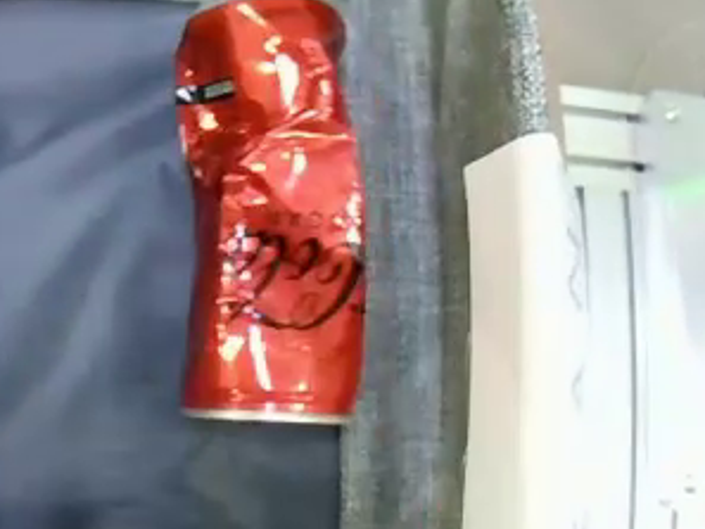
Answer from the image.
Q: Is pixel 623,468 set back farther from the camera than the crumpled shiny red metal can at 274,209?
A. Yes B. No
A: A
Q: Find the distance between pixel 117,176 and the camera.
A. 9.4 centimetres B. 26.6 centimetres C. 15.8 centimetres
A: B
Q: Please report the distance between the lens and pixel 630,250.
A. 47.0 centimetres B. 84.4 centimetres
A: A
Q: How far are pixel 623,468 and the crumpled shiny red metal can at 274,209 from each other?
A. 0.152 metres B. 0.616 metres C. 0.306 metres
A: C
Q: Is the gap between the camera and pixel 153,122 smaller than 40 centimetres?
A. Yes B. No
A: A
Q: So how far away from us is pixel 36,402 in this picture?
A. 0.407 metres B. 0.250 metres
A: B
